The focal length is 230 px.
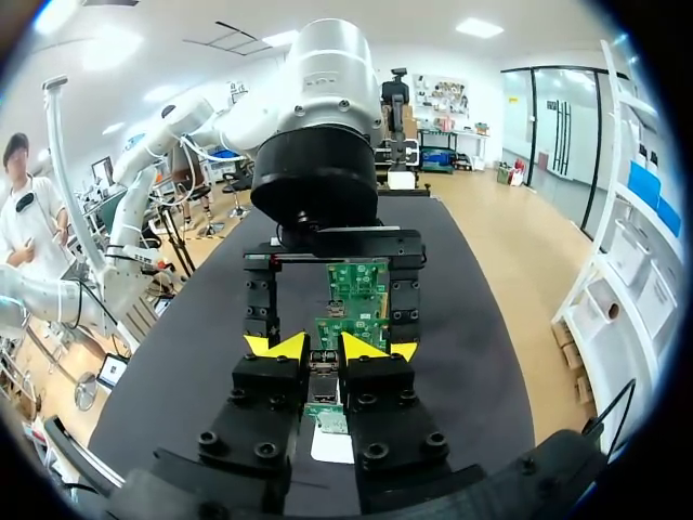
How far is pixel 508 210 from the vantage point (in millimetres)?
2108

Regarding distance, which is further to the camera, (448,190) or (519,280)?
(448,190)

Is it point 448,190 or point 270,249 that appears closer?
point 270,249

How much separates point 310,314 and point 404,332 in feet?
0.851

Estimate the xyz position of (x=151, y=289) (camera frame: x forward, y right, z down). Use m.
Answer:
(1.539, -1.607, 0.328)

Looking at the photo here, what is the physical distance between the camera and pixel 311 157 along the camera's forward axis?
0.299ft

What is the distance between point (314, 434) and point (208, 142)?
0.647 m

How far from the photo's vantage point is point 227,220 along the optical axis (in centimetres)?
278.6

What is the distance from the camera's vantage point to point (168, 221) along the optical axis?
135.9 centimetres

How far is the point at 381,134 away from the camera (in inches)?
6.87

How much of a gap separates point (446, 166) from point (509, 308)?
9.724 feet

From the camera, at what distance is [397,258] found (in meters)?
0.149

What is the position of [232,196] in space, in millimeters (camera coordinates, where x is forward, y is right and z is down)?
(3593, -1722, -966)

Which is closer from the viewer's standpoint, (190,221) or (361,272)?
(361,272)

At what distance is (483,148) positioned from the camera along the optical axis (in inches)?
130.95

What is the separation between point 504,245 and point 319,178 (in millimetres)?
2144

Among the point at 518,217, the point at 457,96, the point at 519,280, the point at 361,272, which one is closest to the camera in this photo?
the point at 361,272

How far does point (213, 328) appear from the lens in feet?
1.197

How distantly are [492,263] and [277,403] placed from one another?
1.868 meters

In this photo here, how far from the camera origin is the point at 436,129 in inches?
130.13

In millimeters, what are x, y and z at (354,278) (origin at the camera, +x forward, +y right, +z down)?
(255, 25, 29)

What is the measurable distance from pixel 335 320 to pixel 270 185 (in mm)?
134

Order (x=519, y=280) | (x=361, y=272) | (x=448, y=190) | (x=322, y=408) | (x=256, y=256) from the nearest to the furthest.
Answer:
(x=322, y=408) → (x=256, y=256) → (x=361, y=272) → (x=519, y=280) → (x=448, y=190)
